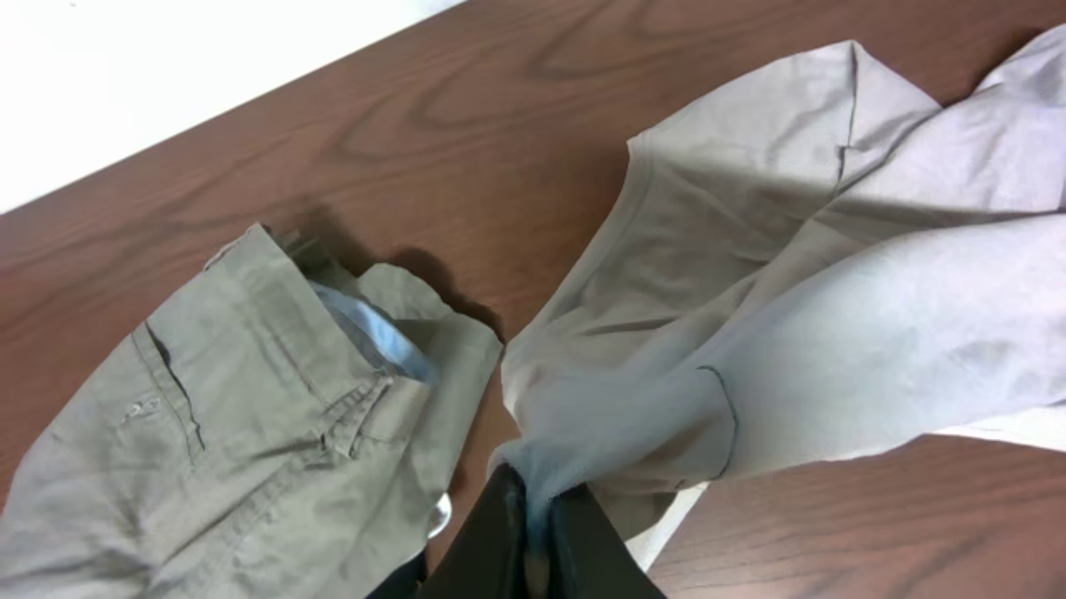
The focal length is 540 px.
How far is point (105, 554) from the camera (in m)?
0.30
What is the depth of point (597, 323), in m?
0.38
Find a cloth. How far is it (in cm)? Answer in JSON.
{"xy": [235, 475], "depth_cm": 30.5}
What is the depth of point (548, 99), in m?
0.46
